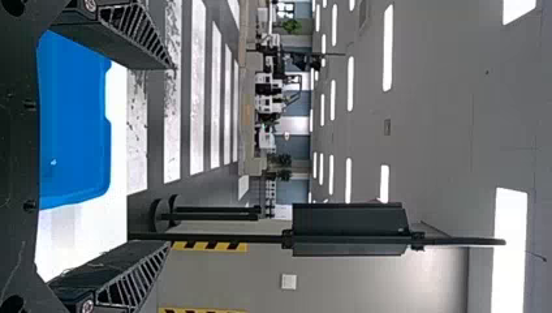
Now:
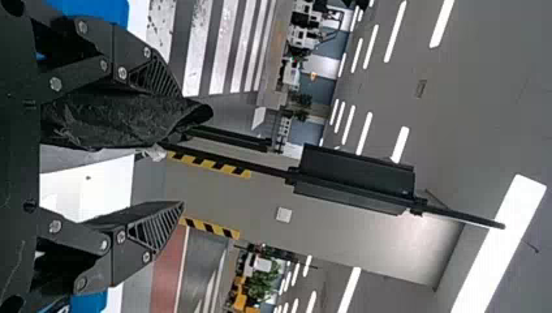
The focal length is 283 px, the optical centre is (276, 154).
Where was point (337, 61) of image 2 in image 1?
[306, 118]
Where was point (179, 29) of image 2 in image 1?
[152, 122]
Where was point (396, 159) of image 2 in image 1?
[384, 198]
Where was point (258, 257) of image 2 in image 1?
out of view
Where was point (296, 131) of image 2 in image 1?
[282, 191]
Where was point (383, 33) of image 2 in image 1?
[340, 86]
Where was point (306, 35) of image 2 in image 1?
[272, 101]
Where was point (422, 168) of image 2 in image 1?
[411, 201]
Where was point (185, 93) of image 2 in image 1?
[167, 179]
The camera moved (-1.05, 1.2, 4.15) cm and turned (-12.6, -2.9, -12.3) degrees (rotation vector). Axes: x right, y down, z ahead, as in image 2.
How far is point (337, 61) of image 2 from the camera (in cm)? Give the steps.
In image 1: (306, 118)
Lens distortion: small
Without the rotation = (306, 118) rotated by (12.6, 2.9, 12.3) degrees = (337, 61)
Shift in x = 337 - 337 = 0 px, too small to triangulate
Estimated depth ~ 1108.3 cm
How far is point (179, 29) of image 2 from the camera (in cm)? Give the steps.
In image 1: (152, 122)
Lens distortion: small
Without the rotation = (152, 122) rotated by (12.6, 2.9, 12.3) degrees = (179, 32)
Shift in y = 32 - 29 = 3 px, too small to triangulate
Estimated depth ~ 215.7 cm
